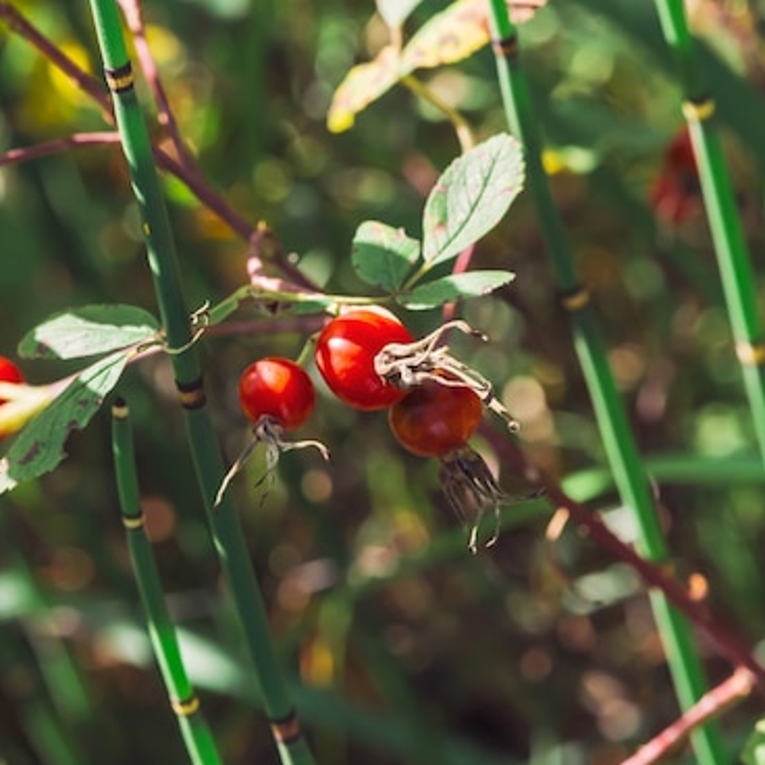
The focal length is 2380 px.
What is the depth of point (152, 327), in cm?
30.1
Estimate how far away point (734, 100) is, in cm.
39.5
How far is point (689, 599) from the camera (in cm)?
35.8
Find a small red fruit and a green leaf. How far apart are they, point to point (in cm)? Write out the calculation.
Small red fruit: at (358, 356), depth ≈ 28.2 cm
Green leaf: at (59, 425), depth ≈ 28.8 cm
Offset across the image ≈ 3.7 cm
Depth offset = 28.8 − 28.2 = 0.6 cm
Distance = √(offset across the image² + depth offset²) = √(3.7² + 0.6²) = 3.7 cm
